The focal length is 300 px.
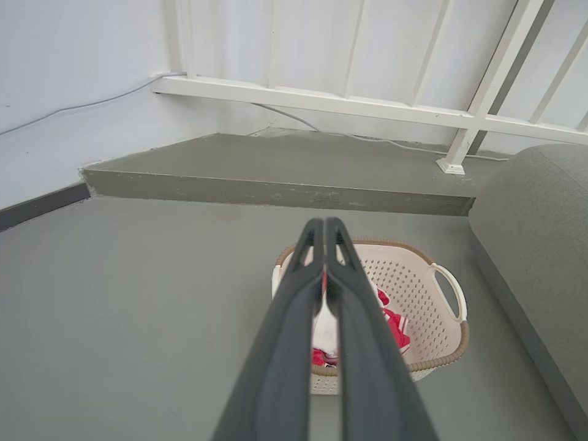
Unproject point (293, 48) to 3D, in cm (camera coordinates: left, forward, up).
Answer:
(0.3, 88.9, 52.7)

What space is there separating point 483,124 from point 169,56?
2.781ft

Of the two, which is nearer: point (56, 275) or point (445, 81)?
point (56, 275)

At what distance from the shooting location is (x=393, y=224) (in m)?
0.792

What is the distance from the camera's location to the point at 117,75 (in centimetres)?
63.6

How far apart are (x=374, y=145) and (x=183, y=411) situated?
0.869 metres

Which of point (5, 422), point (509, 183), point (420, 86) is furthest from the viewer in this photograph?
point (420, 86)

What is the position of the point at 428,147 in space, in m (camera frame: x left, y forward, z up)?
(-0.476, 1.018, 0.258)

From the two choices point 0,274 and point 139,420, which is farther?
point 0,274

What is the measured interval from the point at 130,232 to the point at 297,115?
607 mm

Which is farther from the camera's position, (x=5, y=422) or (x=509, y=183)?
(x=509, y=183)

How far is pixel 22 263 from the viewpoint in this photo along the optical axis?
0.587 metres

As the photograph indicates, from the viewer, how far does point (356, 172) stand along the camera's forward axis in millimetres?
836

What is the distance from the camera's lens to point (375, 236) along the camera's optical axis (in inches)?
29.57

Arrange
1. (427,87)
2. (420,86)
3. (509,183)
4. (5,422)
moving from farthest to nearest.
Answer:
1. (427,87)
2. (420,86)
3. (509,183)
4. (5,422)

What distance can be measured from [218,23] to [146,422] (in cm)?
83.3

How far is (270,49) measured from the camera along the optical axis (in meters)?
0.871

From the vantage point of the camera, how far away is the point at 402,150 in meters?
0.976

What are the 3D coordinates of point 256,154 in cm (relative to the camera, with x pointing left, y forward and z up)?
(10.5, 84.6, 18.7)

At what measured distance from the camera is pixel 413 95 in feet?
2.516

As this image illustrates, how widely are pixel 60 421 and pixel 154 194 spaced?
48.0 centimetres

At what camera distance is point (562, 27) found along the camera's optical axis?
0.785 m

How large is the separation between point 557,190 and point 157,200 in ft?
2.757
